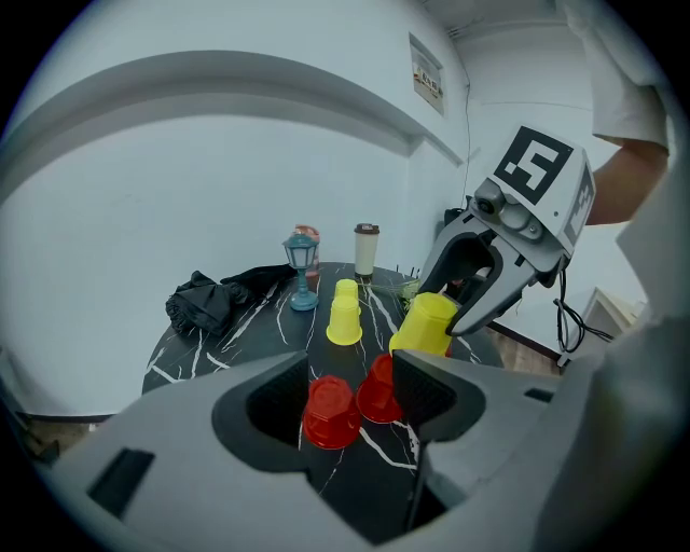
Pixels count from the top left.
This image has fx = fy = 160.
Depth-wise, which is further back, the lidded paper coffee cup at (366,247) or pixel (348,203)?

pixel (348,203)

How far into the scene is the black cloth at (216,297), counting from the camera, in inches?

12.4

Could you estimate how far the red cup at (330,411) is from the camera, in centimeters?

12.3

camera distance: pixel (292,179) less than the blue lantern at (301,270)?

No.

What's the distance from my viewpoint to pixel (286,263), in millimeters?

690

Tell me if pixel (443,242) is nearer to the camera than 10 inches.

Yes.

